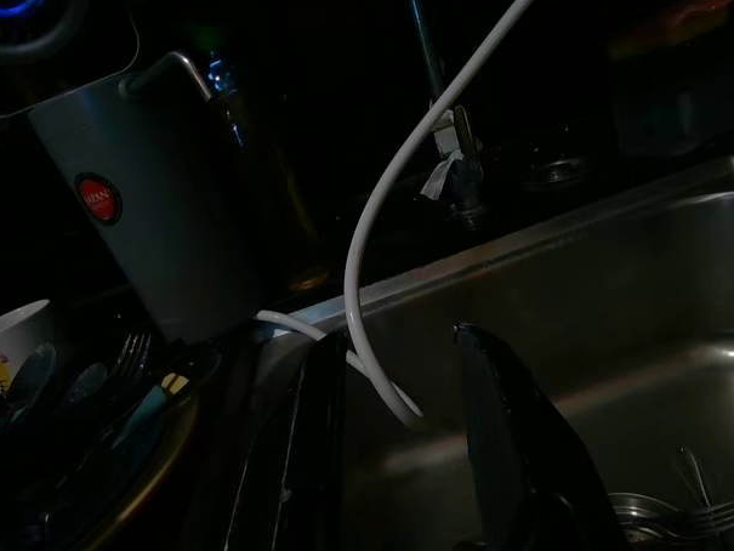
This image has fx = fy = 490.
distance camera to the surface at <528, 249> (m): 0.498
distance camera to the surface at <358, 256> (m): 0.368
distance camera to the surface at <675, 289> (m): 0.504
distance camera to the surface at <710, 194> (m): 0.472
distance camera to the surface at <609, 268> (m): 0.501
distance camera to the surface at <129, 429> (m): 0.325
